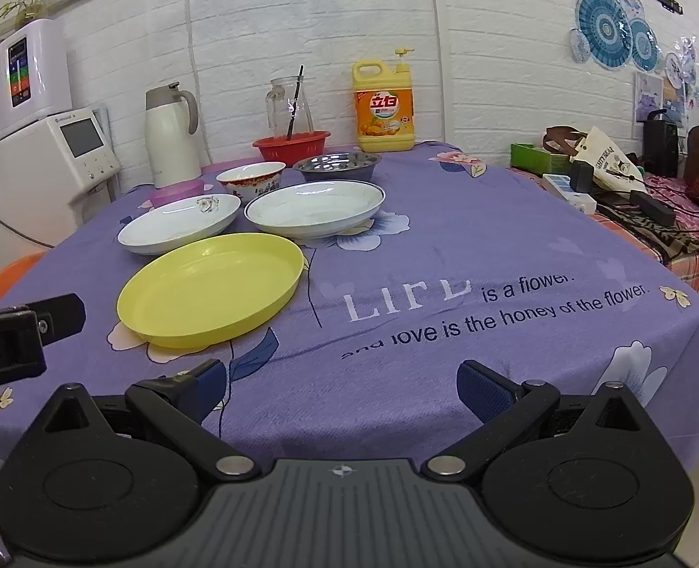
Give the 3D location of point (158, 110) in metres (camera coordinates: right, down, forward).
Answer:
(-0.447, -0.403, 0.689)

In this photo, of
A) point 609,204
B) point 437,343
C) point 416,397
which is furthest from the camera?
point 609,204

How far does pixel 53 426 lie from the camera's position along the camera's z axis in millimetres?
57

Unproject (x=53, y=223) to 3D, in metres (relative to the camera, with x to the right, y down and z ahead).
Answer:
(-0.739, -0.144, 0.665)

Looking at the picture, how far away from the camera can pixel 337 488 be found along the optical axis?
51 mm

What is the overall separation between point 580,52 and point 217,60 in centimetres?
110.9

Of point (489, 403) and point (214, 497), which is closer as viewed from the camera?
point (214, 497)

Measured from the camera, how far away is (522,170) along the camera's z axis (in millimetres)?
913

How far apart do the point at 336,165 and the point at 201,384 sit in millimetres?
533

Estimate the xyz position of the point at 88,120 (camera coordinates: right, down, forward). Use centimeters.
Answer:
(-69.6, -43.1, 69.9)

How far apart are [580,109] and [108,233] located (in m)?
1.33

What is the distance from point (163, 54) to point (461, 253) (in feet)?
2.99

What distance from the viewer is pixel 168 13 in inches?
25.87

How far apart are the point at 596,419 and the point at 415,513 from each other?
5.1 cm

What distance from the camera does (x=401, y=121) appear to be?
0.79m

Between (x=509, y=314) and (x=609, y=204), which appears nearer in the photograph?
(x=509, y=314)

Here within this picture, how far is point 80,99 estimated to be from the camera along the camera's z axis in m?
0.71

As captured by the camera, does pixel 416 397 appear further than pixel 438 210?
No

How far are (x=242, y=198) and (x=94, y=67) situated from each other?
74.7 cm

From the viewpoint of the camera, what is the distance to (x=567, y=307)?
0.24 m

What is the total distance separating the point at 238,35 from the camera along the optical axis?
727 millimetres

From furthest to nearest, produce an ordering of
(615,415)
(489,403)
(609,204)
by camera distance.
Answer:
(609,204), (489,403), (615,415)

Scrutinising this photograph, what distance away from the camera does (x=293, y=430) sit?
179mm
